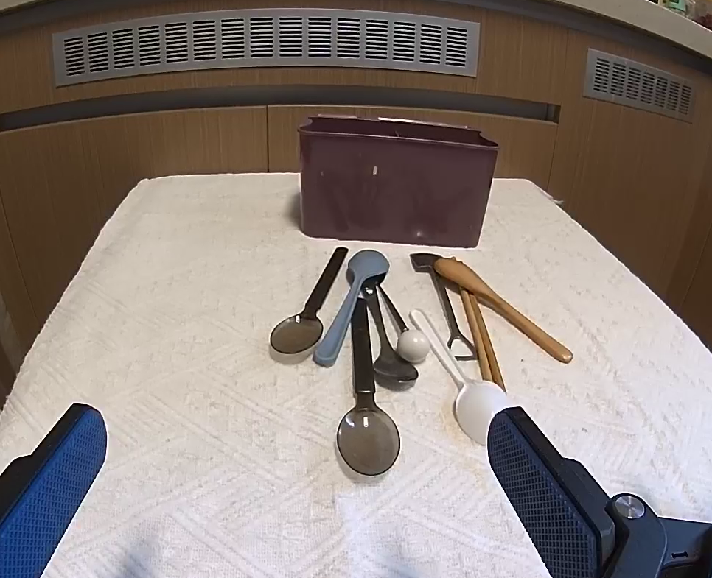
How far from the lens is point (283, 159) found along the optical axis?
23.87 inches

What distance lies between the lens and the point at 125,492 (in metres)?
0.190

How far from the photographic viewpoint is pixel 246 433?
0.774ft

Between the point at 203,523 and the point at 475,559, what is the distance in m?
0.128

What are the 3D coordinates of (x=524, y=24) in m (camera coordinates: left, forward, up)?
(-0.256, 0.543, 0.373)

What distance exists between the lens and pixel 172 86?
0.524 meters

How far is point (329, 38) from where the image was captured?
525 mm

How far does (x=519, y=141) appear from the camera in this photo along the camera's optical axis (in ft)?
2.091

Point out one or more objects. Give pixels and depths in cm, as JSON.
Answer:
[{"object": "white spoon", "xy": [469, 397], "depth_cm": 26.0}, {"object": "white cloth", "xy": [220, 512], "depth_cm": 19.1}, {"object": "wooden spoon", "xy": [503, 310], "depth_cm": 34.5}, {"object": "dark brown utensil box", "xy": [396, 188], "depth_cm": 41.0}, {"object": "smoky grey spoon", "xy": [368, 423], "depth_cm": 23.9}, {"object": "blue-grey spoon", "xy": [351, 301], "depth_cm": 34.0}]

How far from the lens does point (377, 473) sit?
0.208 meters

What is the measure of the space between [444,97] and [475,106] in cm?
5.0

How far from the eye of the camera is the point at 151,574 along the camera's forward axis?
0.156 metres

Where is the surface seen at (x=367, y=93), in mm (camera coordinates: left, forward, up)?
(-21, 578, 265)

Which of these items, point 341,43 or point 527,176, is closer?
point 341,43

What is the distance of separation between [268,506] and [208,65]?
53.2 cm

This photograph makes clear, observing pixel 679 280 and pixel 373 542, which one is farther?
pixel 679 280

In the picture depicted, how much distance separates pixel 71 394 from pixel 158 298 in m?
0.115

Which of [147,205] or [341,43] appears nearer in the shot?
[147,205]
